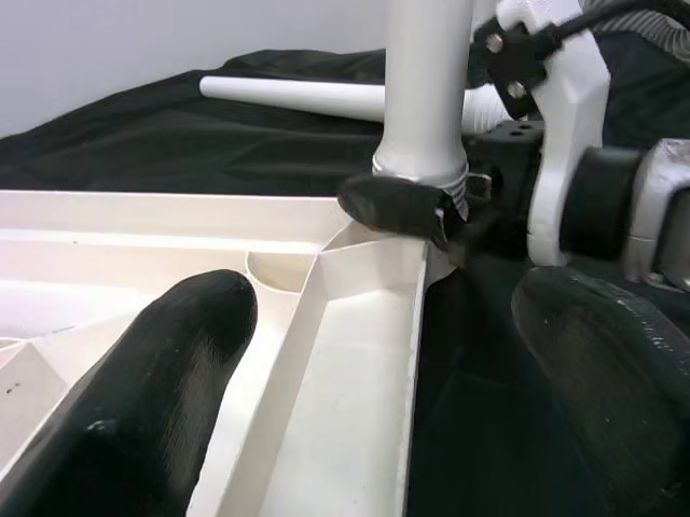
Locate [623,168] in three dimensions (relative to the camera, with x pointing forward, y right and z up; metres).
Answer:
(0.165, 0.105, 0.034)

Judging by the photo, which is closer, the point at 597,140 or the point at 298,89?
the point at 597,140

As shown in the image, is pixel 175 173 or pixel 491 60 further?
pixel 175 173

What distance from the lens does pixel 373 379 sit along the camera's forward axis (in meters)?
0.181

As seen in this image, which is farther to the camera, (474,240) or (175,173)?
(175,173)

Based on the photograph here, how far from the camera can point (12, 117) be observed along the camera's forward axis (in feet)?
1.441

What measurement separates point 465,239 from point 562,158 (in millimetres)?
51

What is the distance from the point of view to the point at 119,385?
0.058 metres

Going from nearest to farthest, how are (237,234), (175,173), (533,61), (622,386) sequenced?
(622,386) < (533,61) < (237,234) < (175,173)

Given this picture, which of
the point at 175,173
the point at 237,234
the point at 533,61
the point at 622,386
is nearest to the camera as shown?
the point at 622,386

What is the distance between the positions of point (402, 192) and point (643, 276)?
10.2cm

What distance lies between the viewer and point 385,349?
0.191m

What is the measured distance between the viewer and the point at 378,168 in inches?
8.91

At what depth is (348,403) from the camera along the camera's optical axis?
0.175m

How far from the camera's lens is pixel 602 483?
74 millimetres

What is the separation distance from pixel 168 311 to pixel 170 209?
0.201 m

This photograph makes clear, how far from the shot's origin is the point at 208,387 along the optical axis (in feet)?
0.243

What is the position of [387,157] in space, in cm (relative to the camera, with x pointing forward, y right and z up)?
(22.0, 2.0, 5.0)

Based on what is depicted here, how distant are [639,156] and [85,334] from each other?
0.820ft

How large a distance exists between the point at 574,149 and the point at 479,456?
12.7cm

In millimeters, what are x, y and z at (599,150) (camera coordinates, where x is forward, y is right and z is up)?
(175, 102, 43)

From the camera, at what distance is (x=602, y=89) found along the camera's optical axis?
0.171 metres

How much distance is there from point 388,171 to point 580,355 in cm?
15.4
